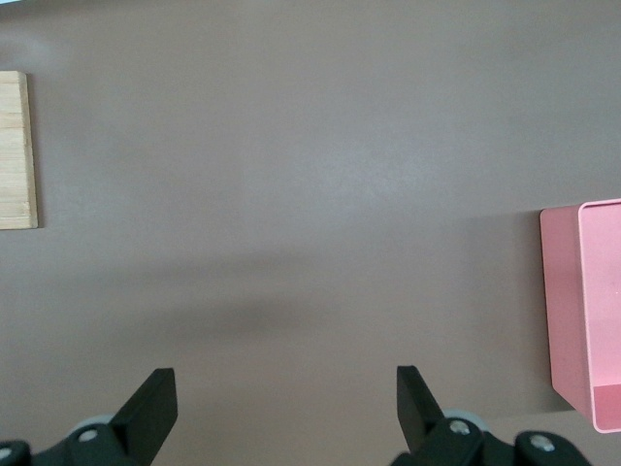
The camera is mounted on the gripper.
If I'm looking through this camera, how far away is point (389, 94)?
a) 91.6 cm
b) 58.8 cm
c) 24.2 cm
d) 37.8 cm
b)

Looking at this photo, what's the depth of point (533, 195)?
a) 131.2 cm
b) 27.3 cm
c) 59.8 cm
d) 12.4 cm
c)

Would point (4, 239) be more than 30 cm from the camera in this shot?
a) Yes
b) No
a)

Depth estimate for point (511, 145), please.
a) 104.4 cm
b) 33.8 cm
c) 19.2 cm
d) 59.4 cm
d)

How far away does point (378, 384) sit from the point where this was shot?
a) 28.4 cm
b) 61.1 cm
b)

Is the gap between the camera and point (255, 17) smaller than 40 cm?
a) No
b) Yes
a)

